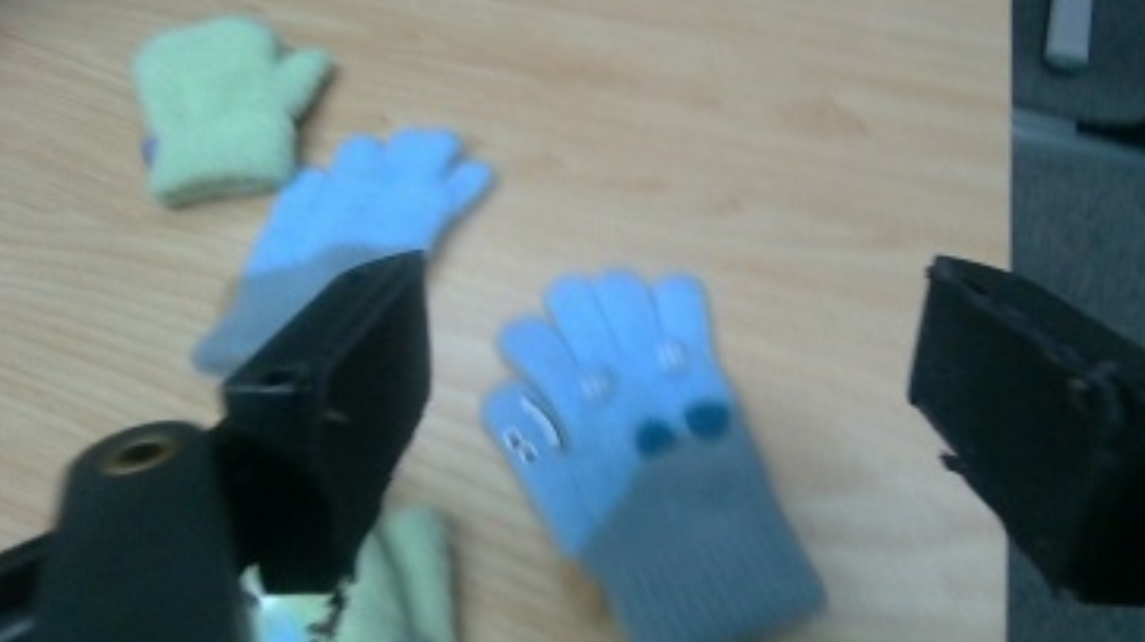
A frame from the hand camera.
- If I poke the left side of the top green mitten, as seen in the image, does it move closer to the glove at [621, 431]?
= yes
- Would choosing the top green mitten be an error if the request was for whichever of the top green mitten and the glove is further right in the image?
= yes
